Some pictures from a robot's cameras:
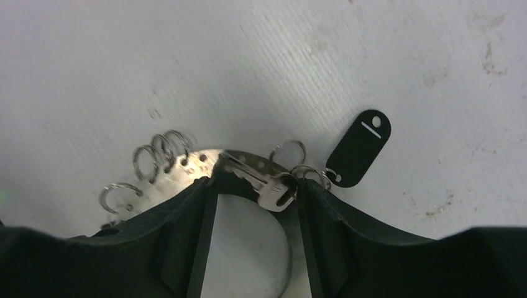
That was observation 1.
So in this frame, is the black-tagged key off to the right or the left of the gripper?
Right

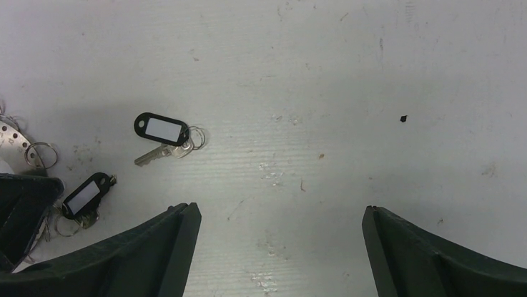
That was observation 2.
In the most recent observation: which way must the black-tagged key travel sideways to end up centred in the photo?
Right

